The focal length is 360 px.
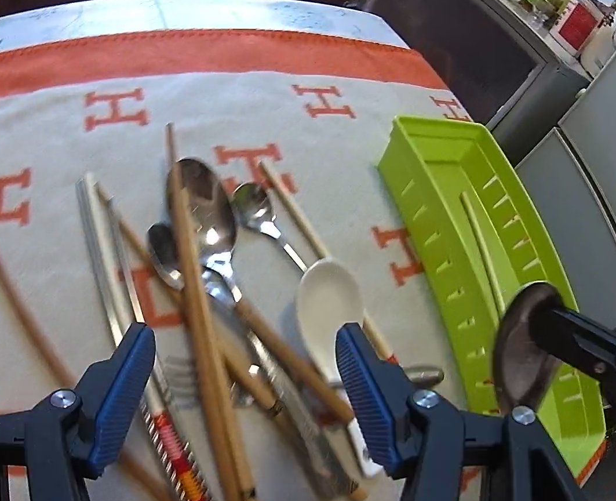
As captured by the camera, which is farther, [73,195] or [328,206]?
[328,206]

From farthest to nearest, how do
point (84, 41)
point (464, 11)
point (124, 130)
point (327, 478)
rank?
point (464, 11)
point (84, 41)
point (124, 130)
point (327, 478)

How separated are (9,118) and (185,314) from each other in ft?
0.678

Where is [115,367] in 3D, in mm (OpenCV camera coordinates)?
(-52, 33, 84)

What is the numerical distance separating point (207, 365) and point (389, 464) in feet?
0.363

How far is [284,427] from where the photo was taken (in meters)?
0.168

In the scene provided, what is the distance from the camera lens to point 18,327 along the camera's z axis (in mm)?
138

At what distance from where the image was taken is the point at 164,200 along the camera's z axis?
0.202 m

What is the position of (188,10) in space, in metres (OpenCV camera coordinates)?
(-0.123, -0.268, 0.315)

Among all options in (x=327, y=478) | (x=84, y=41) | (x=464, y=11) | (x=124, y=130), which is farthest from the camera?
(x=464, y=11)

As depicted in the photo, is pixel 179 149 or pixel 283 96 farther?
pixel 283 96

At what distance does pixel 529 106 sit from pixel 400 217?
57.8 cm

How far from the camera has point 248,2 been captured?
1.186ft

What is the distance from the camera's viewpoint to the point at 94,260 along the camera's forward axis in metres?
0.170

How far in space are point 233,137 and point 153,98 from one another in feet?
0.238

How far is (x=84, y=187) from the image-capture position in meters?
0.185

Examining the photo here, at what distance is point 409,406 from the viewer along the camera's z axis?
80 millimetres

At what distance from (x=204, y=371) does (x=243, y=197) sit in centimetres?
10.5

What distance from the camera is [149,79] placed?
242 millimetres

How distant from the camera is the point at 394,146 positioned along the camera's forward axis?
249 mm

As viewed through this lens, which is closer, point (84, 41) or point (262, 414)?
point (262, 414)

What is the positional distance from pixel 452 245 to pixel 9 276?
0.869 ft

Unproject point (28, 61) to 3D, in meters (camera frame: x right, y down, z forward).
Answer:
(-0.243, -0.170, 0.211)
